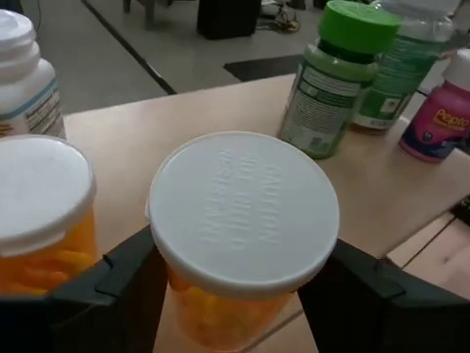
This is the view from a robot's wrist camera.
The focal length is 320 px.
Compute the distance between the fingertips and the pinkish bottle at <453, 103>. -> Approx. 22 centimetres.
Looking at the gripper, is the green-capped green bottle at <331, 77> off to its left or its right? -> Right.
From the tips of the fingers, how far forward along the approach axis is the green-capped green bottle at <331, 77>? -> Approx. 11 centimetres.
